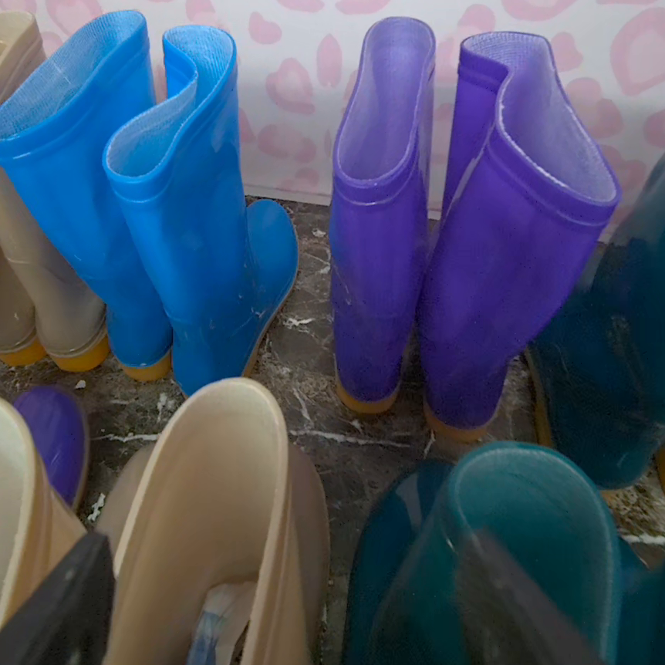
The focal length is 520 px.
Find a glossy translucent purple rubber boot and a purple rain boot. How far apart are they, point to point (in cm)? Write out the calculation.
Glossy translucent purple rubber boot: at (529, 180), depth ≈ 24.9 cm
Purple rain boot: at (380, 157), depth ≈ 25.7 cm
Gap in the image plane ≈ 7.1 cm
Depth gap = 25.7 - 24.9 = 0.8 cm
Distance = √(gap in the image plane² + depth gap²) = √(7.1² + 0.8²) = 7.1 cm
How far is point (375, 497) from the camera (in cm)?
41.6
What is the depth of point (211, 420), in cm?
18.0
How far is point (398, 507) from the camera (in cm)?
37.6
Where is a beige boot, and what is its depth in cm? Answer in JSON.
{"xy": [0, 42], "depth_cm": 38.6}
